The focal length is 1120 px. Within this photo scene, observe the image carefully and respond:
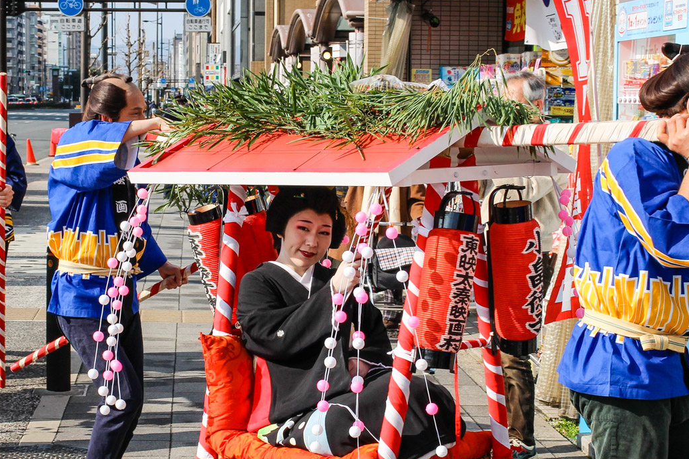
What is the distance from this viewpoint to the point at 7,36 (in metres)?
10.5

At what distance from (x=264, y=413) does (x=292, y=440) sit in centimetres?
29

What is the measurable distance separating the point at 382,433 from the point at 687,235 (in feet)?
4.03

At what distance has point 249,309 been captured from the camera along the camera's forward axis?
433cm

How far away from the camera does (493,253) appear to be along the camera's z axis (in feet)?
13.2

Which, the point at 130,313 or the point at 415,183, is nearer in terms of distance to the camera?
the point at 415,183

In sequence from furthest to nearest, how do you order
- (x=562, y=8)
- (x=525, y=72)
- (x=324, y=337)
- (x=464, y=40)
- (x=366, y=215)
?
(x=464, y=40)
(x=562, y=8)
(x=525, y=72)
(x=324, y=337)
(x=366, y=215)

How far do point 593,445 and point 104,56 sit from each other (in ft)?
147

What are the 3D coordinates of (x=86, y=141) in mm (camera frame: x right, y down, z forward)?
(-1120, -381, 4842)

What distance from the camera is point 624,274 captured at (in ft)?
10.9

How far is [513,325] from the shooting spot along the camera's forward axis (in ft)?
13.2

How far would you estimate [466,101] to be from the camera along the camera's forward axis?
3757 millimetres

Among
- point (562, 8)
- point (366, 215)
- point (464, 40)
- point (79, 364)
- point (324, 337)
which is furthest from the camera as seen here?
point (464, 40)

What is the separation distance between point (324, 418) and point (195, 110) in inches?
51.7

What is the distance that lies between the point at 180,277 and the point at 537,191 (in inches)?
83.7

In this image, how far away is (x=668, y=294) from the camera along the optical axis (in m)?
3.27

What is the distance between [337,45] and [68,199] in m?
13.1

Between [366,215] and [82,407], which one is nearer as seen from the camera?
[366,215]

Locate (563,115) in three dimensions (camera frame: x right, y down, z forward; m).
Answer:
(1.59, -0.83, 8.25)

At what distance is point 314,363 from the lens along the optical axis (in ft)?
14.1

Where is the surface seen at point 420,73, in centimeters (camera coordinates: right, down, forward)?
(81, -167, 1207)

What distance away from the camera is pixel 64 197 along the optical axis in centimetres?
505

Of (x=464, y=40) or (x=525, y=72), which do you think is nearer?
(x=525, y=72)
